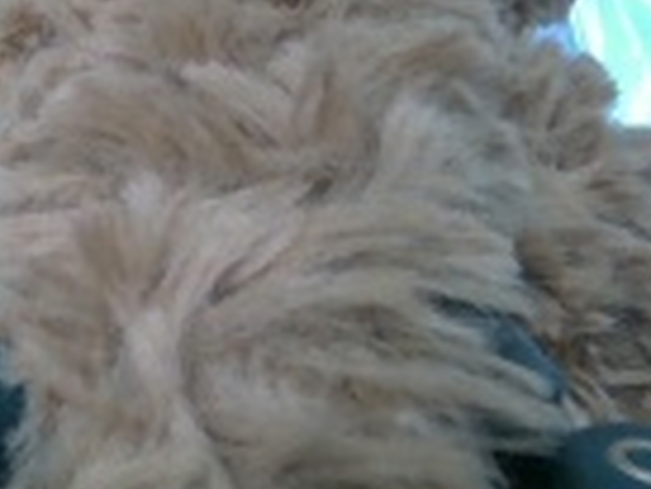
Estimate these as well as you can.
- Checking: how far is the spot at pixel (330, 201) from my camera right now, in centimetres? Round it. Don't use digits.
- Eight centimetres
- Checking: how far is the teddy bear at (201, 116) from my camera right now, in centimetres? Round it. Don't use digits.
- Nine centimetres
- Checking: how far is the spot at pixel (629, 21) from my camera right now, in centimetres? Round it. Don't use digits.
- Twenty-eight centimetres
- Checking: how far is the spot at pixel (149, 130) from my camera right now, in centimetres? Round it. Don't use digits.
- Eight centimetres
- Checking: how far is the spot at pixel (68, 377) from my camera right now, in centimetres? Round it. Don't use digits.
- Eight centimetres
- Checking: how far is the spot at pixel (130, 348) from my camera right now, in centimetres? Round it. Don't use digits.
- Eight centimetres
